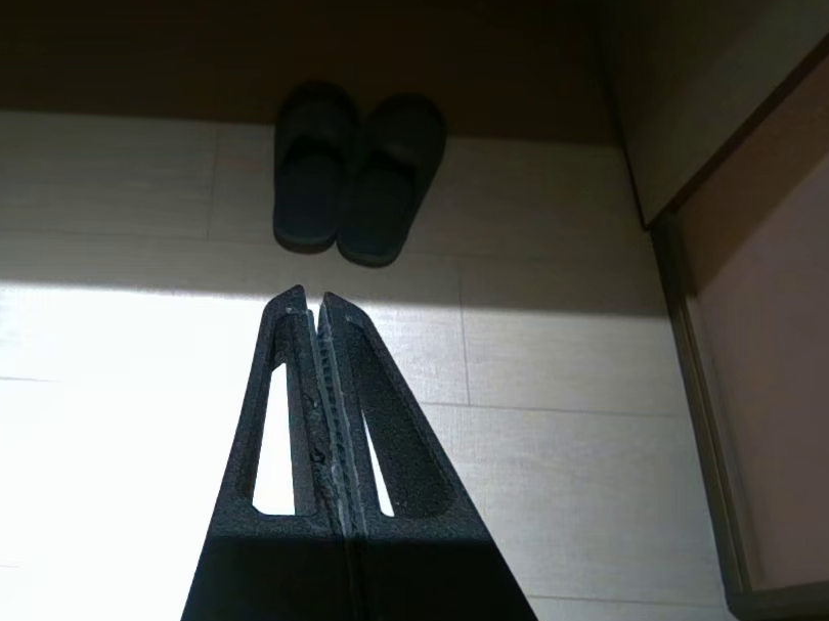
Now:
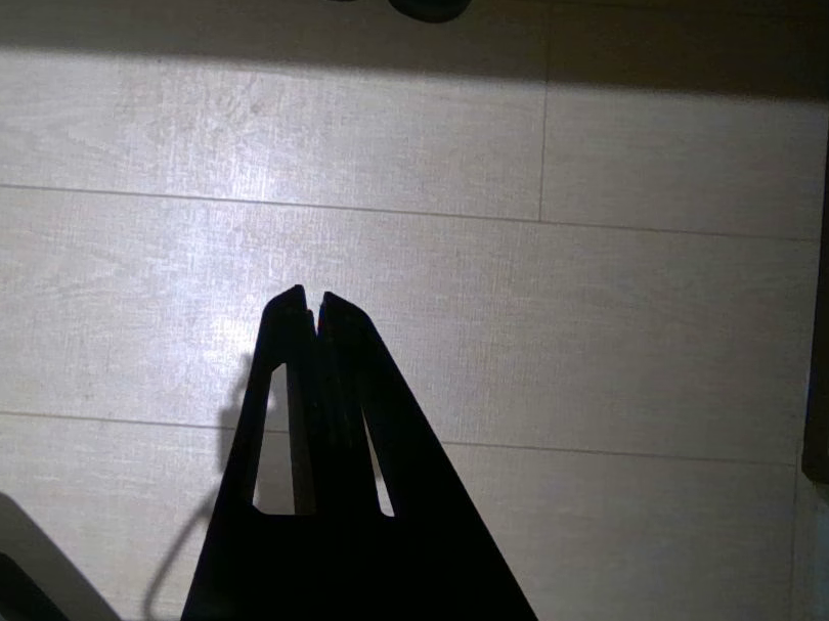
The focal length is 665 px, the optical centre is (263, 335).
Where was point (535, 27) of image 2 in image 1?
[448, 270]
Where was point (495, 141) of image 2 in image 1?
[428, 347]
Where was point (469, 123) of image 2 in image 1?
[407, 334]
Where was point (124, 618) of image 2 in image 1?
out of view
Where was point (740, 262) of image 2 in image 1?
[632, 434]
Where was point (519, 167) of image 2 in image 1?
[448, 365]
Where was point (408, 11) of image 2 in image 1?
[356, 261]
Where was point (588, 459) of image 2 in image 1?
[540, 604]
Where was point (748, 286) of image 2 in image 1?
[643, 453]
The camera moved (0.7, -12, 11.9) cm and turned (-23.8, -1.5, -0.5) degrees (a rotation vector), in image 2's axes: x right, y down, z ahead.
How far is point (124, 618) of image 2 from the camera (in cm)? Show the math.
In image 1: out of view, so can't triangulate
Estimated depth ≈ 55.8 cm
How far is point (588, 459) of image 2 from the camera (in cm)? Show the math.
In image 1: (540, 604)
Lens distortion: small
Corrected for the turn = (540, 604) rotated by (23.8, 1.5, 0.5) degrees = (538, 318)
Shift in y = 318 − 459 = -141 px
Pixels from centre = 318 − 335 = -17 px
Depth = (focal length × move down − pixels from centre × move ahead) / shift = (665 × (-12) − (-17) × 11.9) / (-141) = (-7980 − (-202.3)) / (-141) = -7777.7 / (-141) = 55.2 cm
